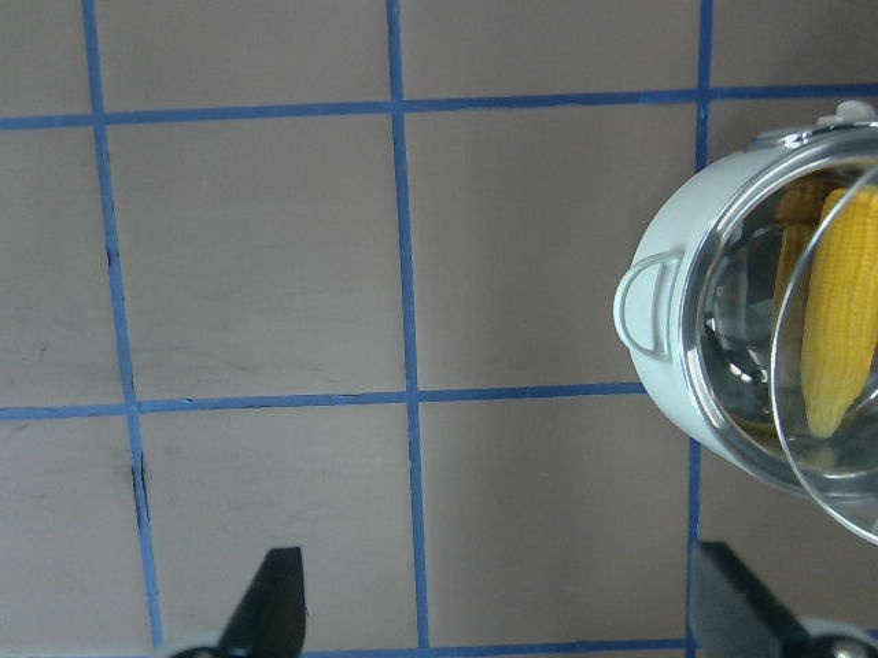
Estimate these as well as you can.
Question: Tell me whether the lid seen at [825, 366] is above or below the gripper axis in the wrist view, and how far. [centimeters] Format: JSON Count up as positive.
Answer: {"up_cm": 0.1}

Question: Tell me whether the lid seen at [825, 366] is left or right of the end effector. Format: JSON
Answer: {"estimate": "right"}

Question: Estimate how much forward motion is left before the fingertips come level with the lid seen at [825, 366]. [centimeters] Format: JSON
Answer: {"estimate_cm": 29.4}

